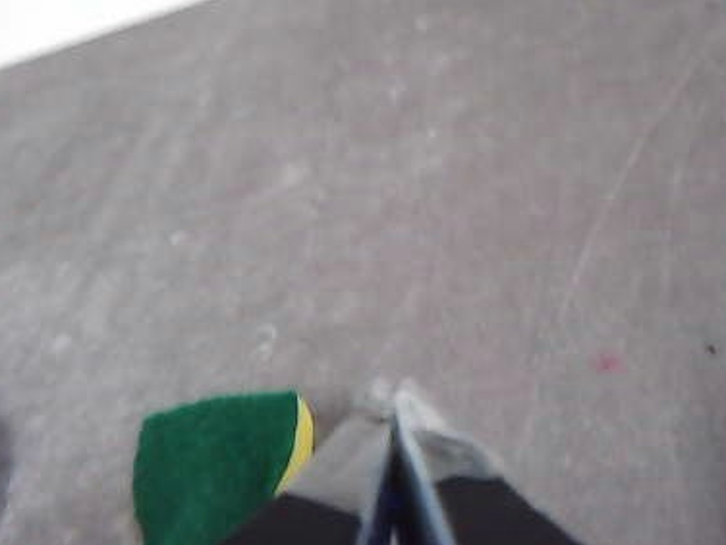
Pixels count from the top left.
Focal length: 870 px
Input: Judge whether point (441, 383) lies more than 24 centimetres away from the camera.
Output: Yes.
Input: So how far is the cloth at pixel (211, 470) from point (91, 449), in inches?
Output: Roughly 4.3 inches.
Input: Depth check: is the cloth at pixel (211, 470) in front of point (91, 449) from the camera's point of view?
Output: Yes.
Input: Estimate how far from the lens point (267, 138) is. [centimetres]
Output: Around 55.4 centimetres.
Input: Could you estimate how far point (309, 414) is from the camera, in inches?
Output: It's about 13.4 inches away.
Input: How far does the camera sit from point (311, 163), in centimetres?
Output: I'd say 51.1 centimetres.
